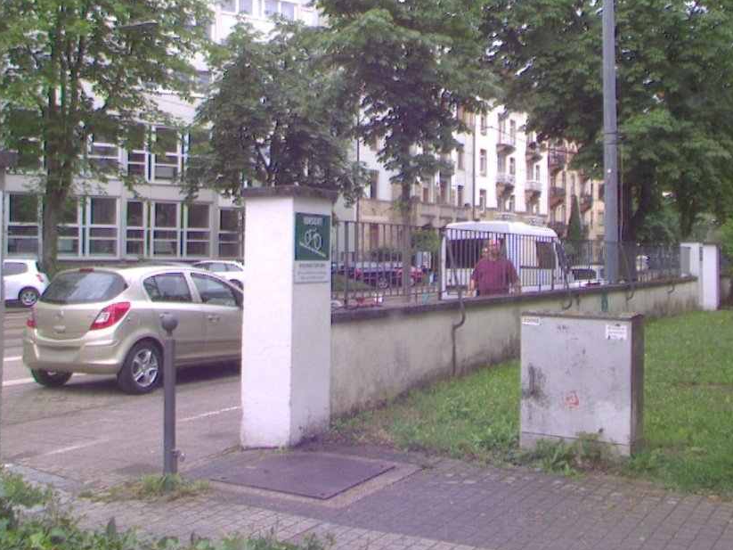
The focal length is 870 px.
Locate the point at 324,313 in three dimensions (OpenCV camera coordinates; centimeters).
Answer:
(-33, 28, 683)

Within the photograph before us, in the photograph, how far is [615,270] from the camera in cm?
1589

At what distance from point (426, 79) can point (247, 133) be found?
21.9m

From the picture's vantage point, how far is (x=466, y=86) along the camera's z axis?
60.3 ft

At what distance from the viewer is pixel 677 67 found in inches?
1081

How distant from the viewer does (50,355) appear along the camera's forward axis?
10.0 meters

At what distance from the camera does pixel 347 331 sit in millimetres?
7284

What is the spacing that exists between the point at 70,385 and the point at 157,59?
758 inches

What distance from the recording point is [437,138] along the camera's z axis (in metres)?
17.5

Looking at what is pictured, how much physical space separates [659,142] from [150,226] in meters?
26.3

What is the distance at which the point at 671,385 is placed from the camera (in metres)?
8.89

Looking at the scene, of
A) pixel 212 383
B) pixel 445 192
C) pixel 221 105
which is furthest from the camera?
pixel 445 192

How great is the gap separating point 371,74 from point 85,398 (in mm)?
8651

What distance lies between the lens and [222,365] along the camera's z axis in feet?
42.7

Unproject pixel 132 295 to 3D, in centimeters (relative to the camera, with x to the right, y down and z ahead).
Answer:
(-275, 23, 1027)

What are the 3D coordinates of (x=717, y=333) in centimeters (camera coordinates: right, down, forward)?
(588, 95, 1474)

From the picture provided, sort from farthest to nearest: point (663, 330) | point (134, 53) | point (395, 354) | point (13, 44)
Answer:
1. point (134, 53)
2. point (13, 44)
3. point (663, 330)
4. point (395, 354)

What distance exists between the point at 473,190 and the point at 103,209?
39.4 m

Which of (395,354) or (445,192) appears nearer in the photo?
(395,354)

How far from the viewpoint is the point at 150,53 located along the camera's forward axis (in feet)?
94.0

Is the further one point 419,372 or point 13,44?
point 13,44

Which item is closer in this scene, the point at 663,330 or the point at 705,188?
the point at 663,330

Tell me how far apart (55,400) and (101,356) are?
67 centimetres
